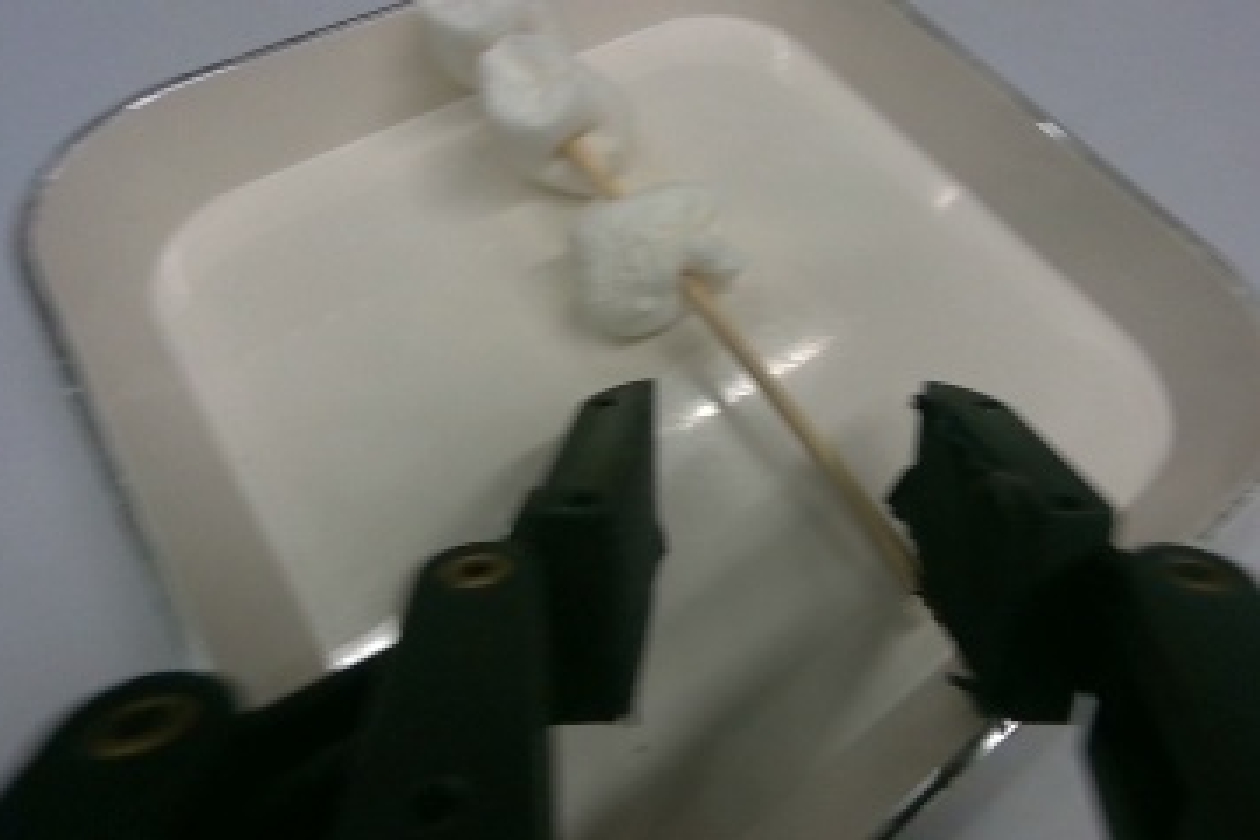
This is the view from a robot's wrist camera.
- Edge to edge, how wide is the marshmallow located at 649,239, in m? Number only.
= 0.024
